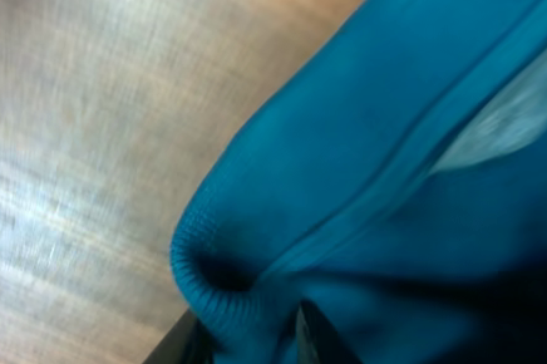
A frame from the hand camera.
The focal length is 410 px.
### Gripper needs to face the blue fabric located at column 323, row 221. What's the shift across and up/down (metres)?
right by 0.016; up by 0.021

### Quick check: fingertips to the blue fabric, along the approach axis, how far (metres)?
0.011

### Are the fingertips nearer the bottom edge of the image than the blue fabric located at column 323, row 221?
yes

